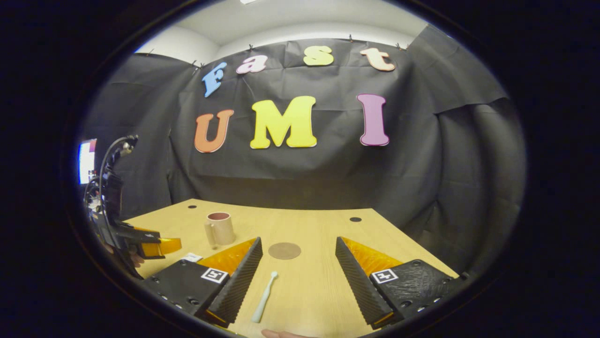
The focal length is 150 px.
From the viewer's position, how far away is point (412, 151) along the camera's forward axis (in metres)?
0.615

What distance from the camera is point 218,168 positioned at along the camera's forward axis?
0.794 meters

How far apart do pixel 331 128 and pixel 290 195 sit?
43.8 centimetres

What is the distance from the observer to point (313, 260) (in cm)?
32.8

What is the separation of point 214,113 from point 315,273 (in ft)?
3.610

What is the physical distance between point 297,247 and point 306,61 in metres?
1.129

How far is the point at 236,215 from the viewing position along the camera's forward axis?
0.646m

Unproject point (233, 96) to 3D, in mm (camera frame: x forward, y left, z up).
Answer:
(808, 452, 578)

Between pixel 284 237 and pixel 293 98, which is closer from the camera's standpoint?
pixel 284 237

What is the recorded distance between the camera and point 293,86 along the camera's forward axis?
29.49 inches

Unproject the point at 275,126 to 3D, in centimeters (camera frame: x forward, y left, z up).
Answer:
(76.2, 13.9, 28.1)

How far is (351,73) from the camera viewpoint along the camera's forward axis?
674 mm

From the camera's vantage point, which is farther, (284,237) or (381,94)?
(381,94)

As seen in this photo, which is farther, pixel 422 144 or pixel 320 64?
pixel 320 64

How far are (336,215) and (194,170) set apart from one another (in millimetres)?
914

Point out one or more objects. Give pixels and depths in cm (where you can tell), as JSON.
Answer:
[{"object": "toothpaste", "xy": [191, 257]}, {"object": "cup", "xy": [221, 228], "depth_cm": 34.9}]

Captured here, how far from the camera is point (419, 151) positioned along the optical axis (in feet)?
1.973

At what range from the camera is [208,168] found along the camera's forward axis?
80.3 centimetres
